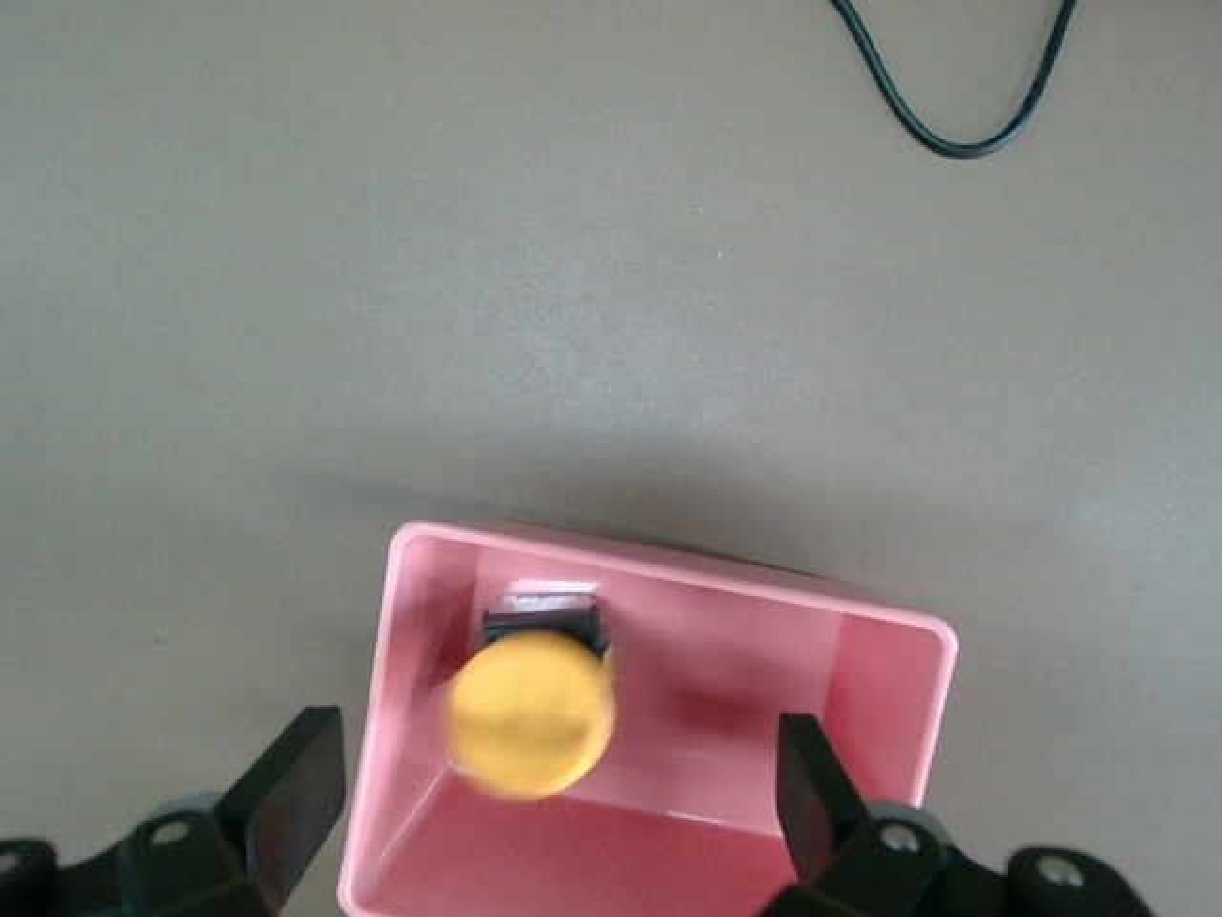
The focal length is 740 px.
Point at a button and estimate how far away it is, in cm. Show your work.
Position in the image: (531, 713)
Endpoints: (443, 716), (615, 716)
Apparent size = 615 - 443 = 172 px
Physical size: about 4.2 cm
Distance from the camera = focal length * physical size / apparent size = 740 * 4.2 / 172 = 18.1 cm
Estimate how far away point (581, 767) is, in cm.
17.9
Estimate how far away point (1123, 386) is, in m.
0.242
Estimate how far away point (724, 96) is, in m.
0.243
